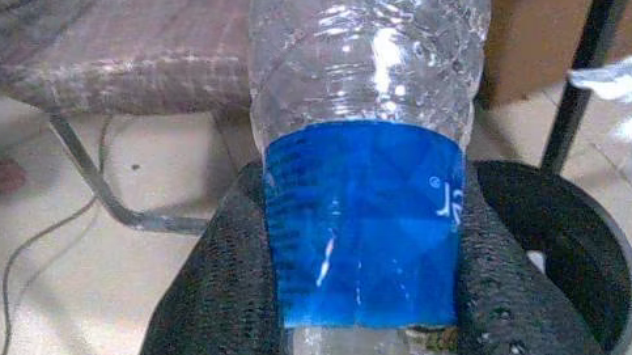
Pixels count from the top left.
Input: Depth reading at the blue label?
Output: It's about 6.5 cm away.
Input: Ignore everything else; how wide is the blue label?
Output: It measures about 2.5 cm.
